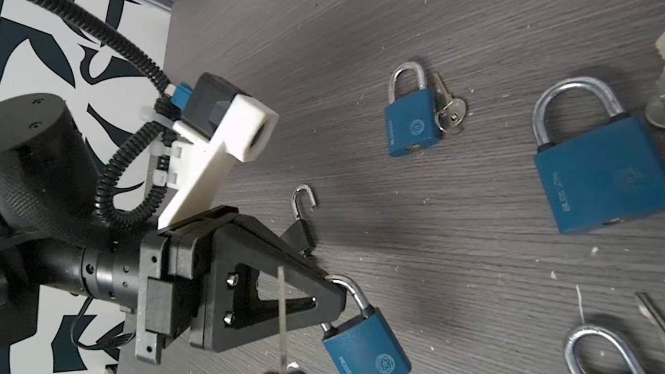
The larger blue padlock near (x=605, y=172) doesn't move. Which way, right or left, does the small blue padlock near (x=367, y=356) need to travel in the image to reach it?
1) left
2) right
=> 2)
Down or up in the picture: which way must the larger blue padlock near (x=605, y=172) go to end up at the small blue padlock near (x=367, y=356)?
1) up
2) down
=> 2)
